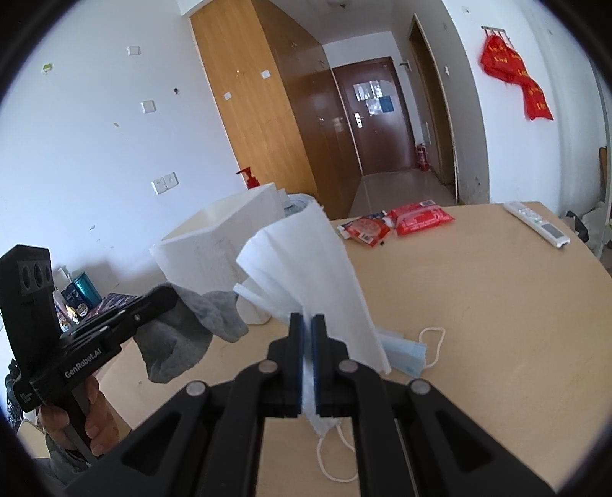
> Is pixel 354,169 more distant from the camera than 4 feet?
yes
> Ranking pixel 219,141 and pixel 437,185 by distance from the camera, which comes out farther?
pixel 437,185
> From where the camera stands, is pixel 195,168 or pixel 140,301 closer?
pixel 140,301
